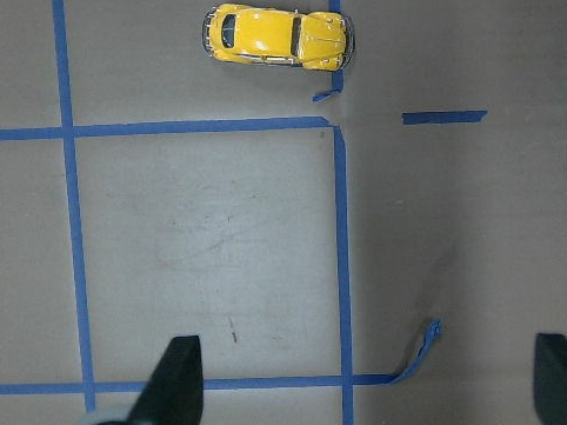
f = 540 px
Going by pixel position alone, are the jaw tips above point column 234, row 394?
Yes.
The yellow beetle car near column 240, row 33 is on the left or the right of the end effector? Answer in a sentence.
The yellow beetle car near column 240, row 33 lies to the gripper's left.
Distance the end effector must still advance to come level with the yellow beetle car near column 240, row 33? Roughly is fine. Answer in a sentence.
The approach-axis offset between the TCP and the yellow beetle car near column 240, row 33 is 0.29 metres.
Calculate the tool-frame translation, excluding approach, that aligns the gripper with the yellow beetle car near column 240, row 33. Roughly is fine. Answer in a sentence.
The sideways and vertical offset from the gripper's axis to the yellow beetle car near column 240, row 33 is 0.08 metres left and 0.12 metres up.
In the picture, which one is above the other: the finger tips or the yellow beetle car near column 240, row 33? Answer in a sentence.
In the picture, the yellow beetle car near column 240, row 33 is above the finger tips.
